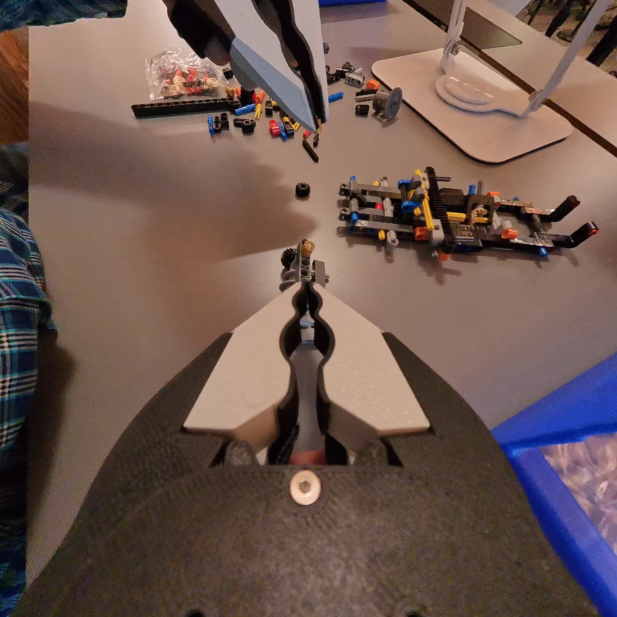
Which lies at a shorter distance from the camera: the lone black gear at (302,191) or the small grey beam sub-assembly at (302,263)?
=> the small grey beam sub-assembly
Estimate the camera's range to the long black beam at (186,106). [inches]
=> about 10.8 in
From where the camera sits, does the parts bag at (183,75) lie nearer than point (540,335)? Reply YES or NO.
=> NO
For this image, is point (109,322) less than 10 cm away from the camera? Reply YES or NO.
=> NO
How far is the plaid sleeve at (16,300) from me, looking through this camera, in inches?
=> about 5.0 in
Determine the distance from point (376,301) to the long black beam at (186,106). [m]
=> about 0.286 m
